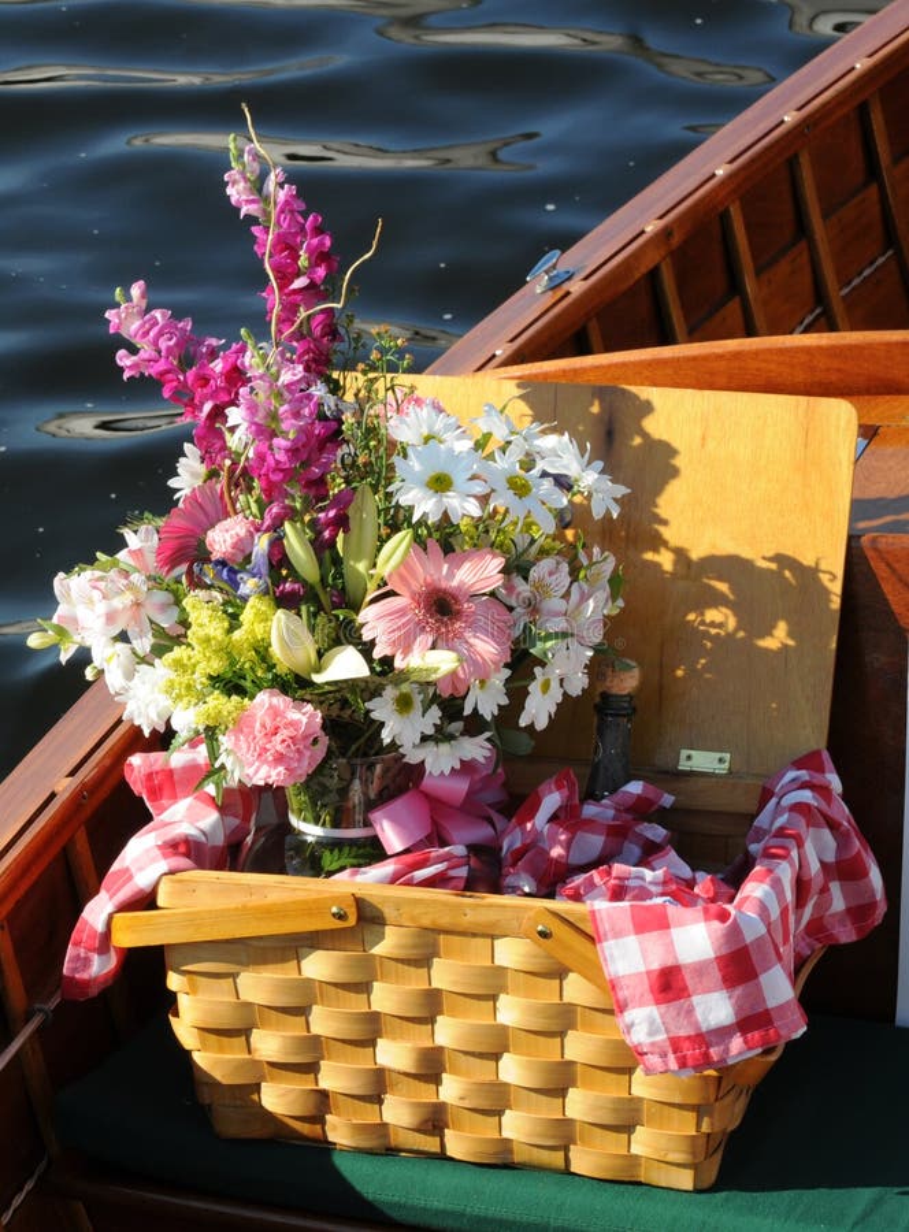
Estimate, in the real 3D scene, the distance from the checkered fabric draped over basket at (634, 897) to the flower bouquet at (336, 552). Measure in meters. Answer: 0.29
If I'm looking through this camera, how far away is the woven wicker basket at (422, 1027), in meters? Answer: 1.69
The picnic basket at (508, 964) and the pink ribbon bow at (445, 811): distance, in meters? Answer: 0.16
From the viewpoint of this shot, is point (101, 927) under 3.1 metres away? Answer: yep
What is the direct line distance between the woven wicker basket at (422, 1027) and point (850, 722), in meters? Answer: 0.44
